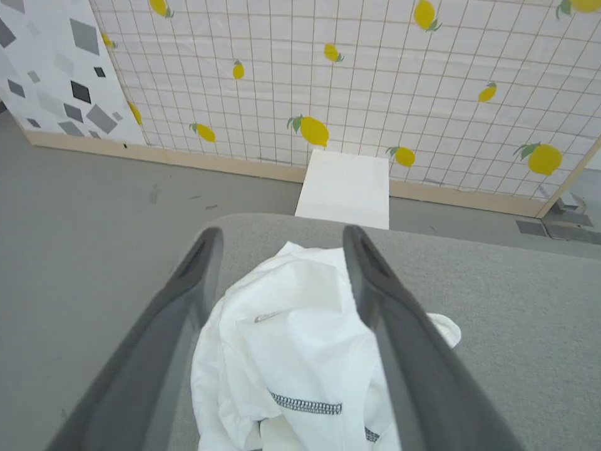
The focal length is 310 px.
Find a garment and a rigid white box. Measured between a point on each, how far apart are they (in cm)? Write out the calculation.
Garment: at (290, 338), depth ≈ 24.0 cm
Rigid white box: at (344, 188), depth ≈ 78.8 cm
Offset across the image ≈ 23.8 cm
Depth offset = 78.8 − 24.0 = 54.8 cm
Straight-line distance = √(offset across the image² + depth offset²) = √(23.8² + 54.8²) = 59.7 cm
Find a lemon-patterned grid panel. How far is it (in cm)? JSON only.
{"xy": [372, 94], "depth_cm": 74.6}
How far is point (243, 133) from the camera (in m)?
0.927
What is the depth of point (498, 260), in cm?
37.7
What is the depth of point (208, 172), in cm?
108.0
